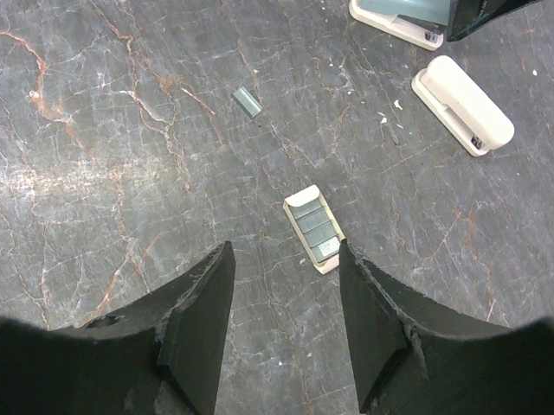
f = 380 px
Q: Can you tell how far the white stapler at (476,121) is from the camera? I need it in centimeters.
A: 34.6 cm
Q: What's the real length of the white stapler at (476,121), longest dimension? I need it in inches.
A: 4.0 in
